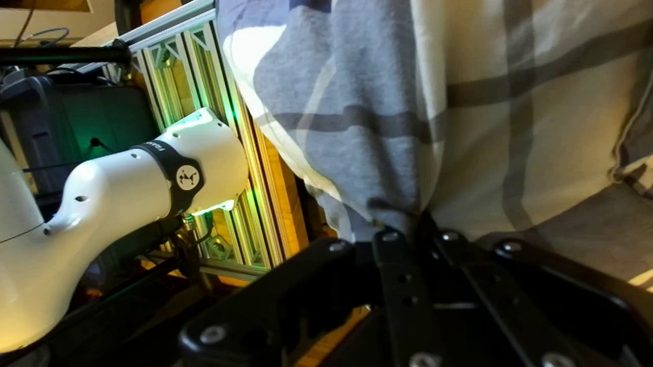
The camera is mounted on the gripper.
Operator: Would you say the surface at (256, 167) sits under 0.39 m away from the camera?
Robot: no
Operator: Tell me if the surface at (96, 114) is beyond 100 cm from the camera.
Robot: no
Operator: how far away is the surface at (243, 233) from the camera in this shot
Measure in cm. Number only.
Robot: 71.2
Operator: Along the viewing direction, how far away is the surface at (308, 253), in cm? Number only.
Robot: 11.7
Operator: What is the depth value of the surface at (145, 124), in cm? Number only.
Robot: 74.7
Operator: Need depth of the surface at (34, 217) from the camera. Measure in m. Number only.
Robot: 0.429
